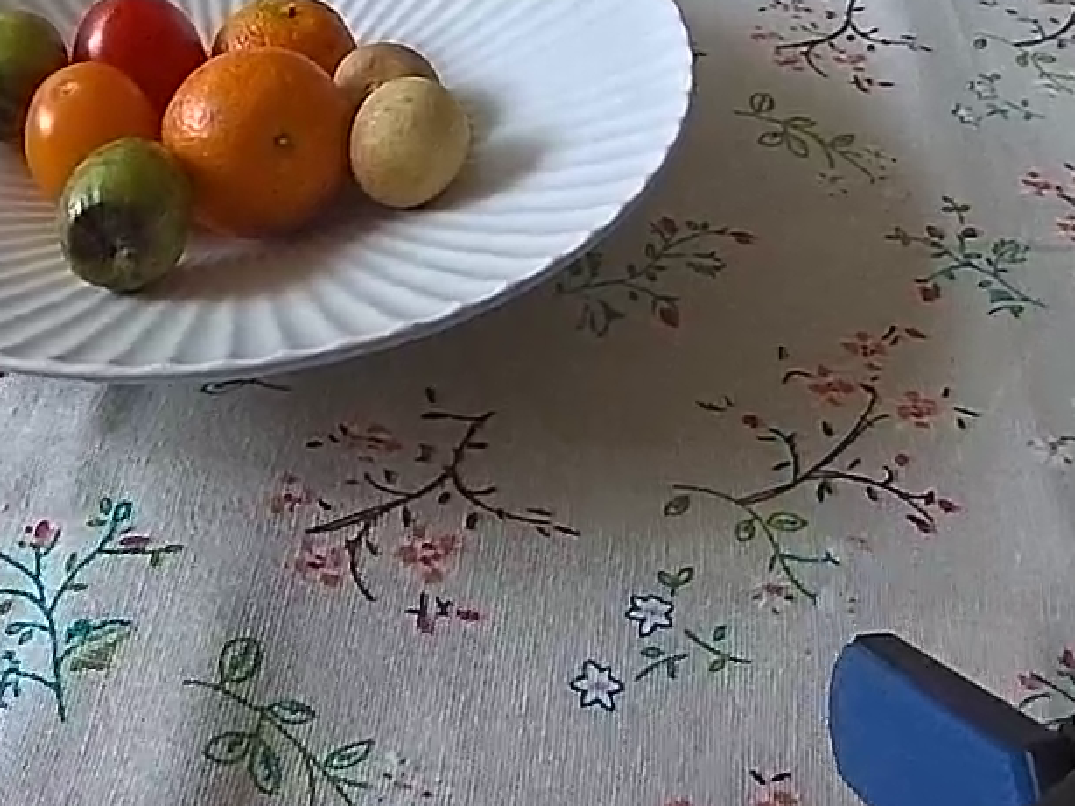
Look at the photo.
Would 'it's to the left of the green fruit at [125, 202]' be a correct hint for locating the small tan fruit at [407, 130] in this photo?
no
If the green fruit at [125, 202] should be pushed toward the small tan fruit at [407, 130], do the fingers go on its left or right side in the camera image?
left
